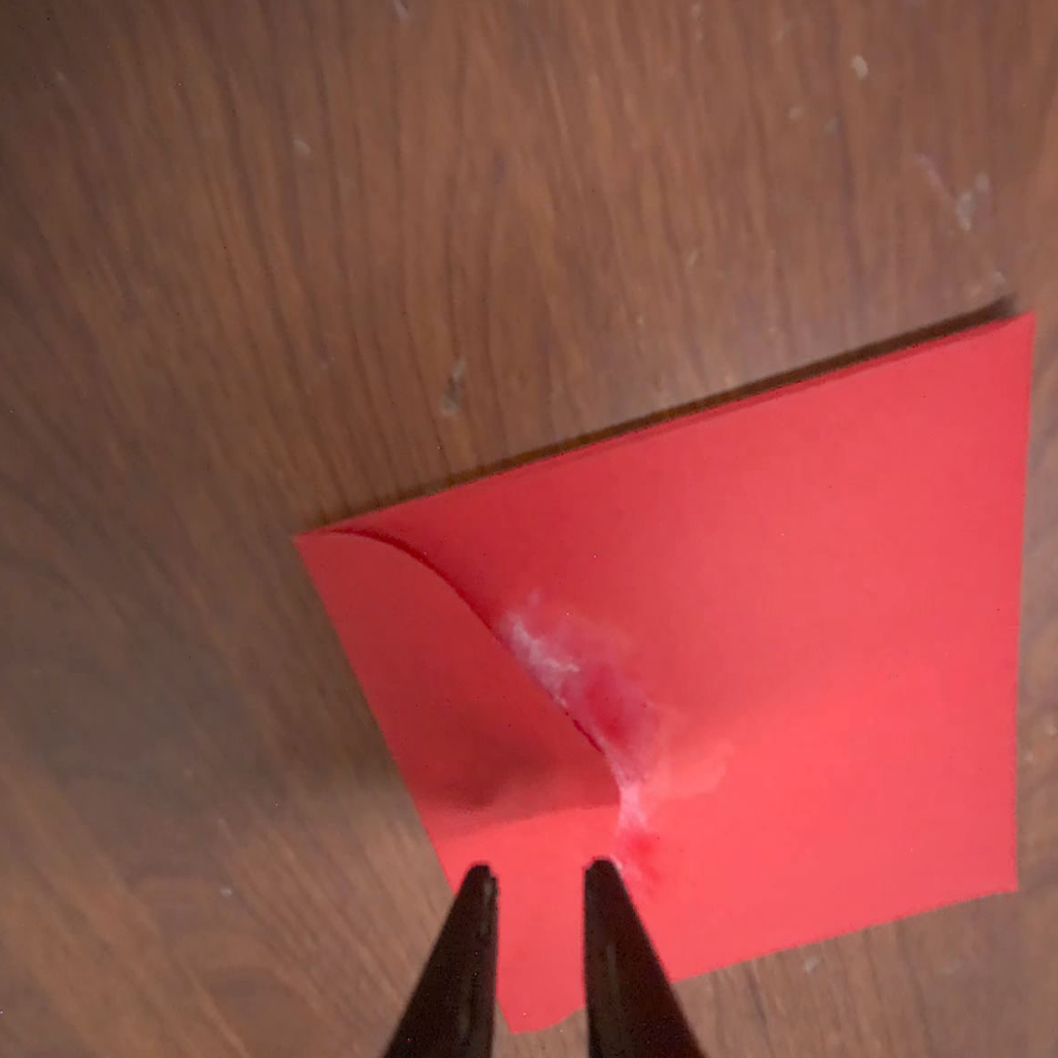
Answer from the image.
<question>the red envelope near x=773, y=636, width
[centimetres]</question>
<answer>Measured across, the red envelope near x=773, y=636 comes to 11.0 centimeters.</answer>
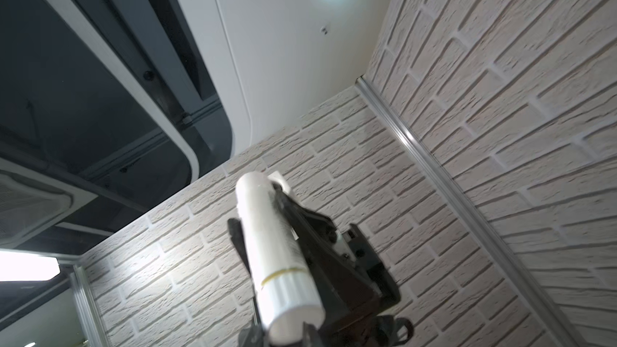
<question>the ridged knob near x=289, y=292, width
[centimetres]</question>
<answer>Measured across, the ridged knob near x=289, y=292 comes to 2.2 centimeters.</answer>
